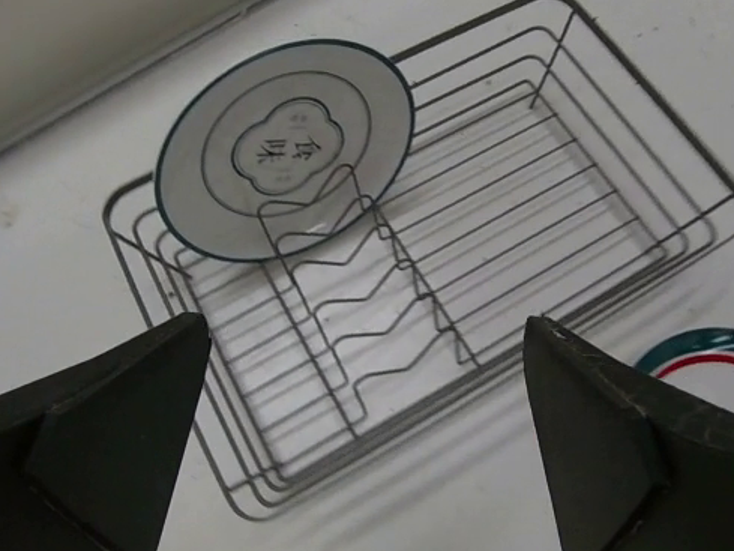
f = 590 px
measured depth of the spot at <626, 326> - 495 mm
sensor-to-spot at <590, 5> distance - 616 mm
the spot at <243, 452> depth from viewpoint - 467 mm
